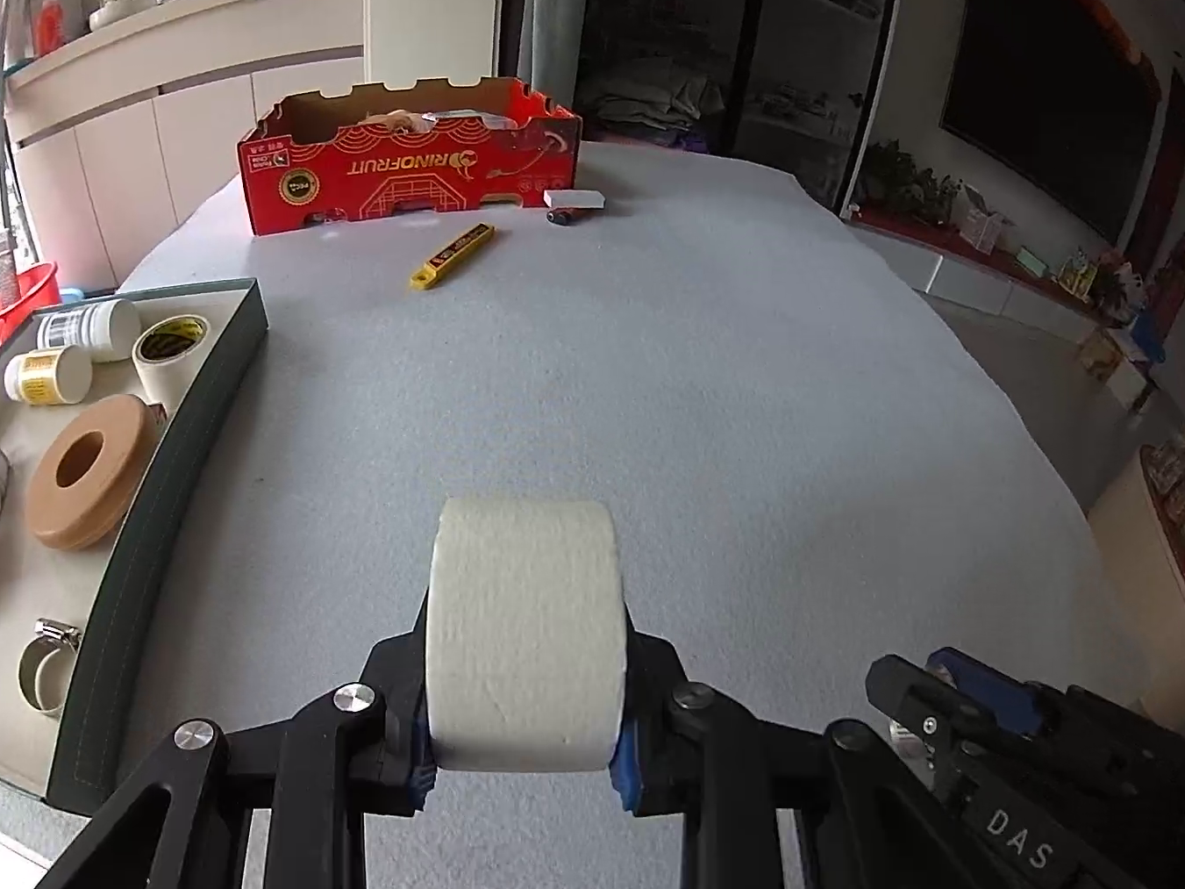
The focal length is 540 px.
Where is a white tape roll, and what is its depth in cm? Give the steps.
Location: (526, 614)
Endpoints: (426, 634), (625, 634)
Apparent size = 625 - 426 = 199 px
True size: about 3.0 cm
Distance = focal length * true size / apparent size = 540 * 3.0 / 199 = 8.1 cm
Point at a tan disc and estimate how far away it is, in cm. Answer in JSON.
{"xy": [83, 483], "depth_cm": 17.4}
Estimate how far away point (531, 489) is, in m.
0.233
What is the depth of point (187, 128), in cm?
94.4
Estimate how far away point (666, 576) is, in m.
0.207
